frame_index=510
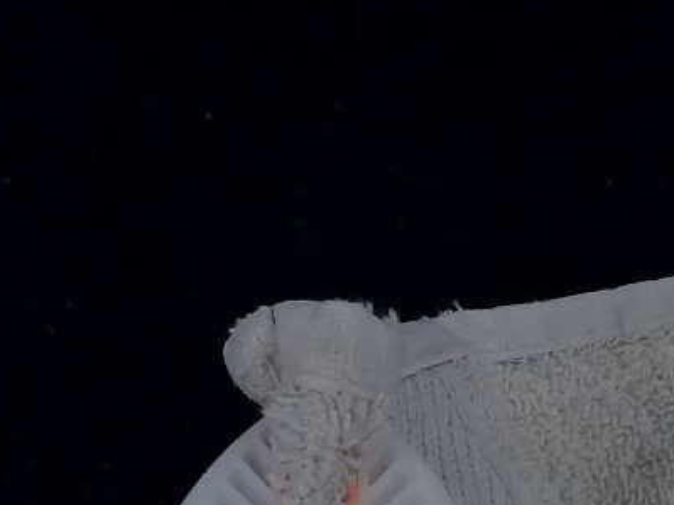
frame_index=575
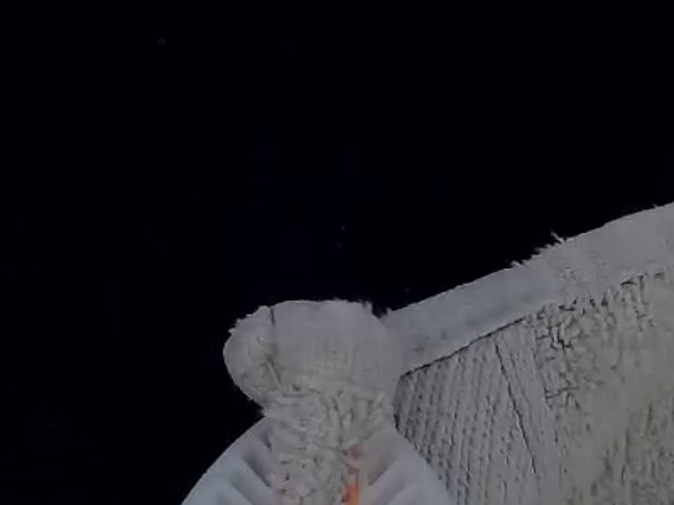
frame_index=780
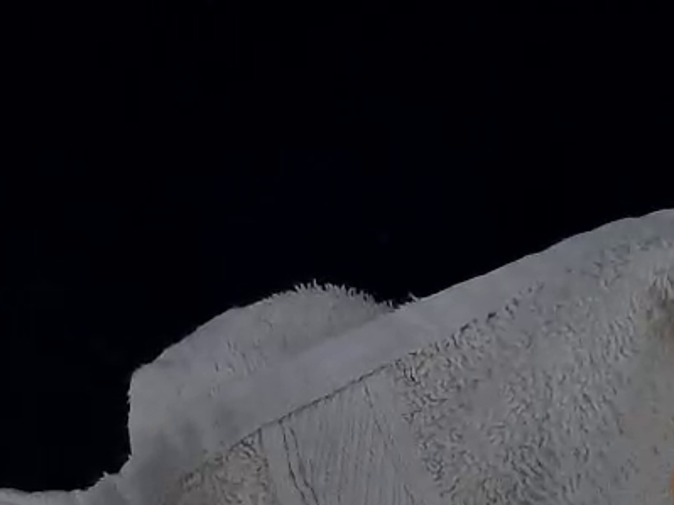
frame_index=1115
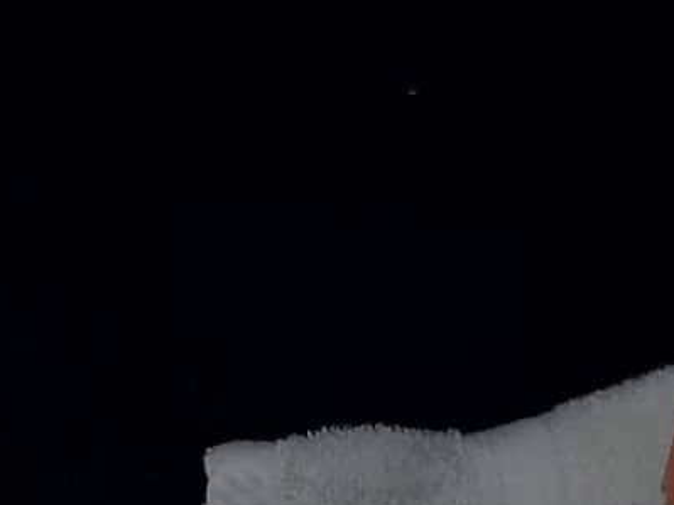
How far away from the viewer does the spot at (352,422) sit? Roughly 9.6 inches.
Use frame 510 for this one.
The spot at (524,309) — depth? Roughly 6.1 inches.
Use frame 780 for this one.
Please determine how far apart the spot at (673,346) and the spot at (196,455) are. Roughly 3.4 inches.
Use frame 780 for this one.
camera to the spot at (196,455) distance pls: Roughly 6.5 inches.
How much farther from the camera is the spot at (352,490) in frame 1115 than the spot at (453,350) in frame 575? 1.9 inches.
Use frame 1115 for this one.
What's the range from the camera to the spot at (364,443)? Roughly 8.2 inches.
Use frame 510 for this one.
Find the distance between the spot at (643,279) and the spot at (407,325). Roughly 1.7 inches.
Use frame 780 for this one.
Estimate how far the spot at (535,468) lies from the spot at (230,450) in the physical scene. Roughly 2.2 inches.
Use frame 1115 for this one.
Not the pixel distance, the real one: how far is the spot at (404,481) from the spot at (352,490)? Roughly 0.5 inches.
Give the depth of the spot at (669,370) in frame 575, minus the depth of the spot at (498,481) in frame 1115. -2.1 inches.
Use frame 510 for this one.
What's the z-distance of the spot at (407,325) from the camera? Roughly 6.0 inches.
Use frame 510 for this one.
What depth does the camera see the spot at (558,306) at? Roughly 6.2 inches.
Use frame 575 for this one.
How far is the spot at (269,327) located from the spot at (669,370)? Roughly 2.7 inches.
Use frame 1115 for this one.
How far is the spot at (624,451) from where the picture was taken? Roughly 7.9 inches.
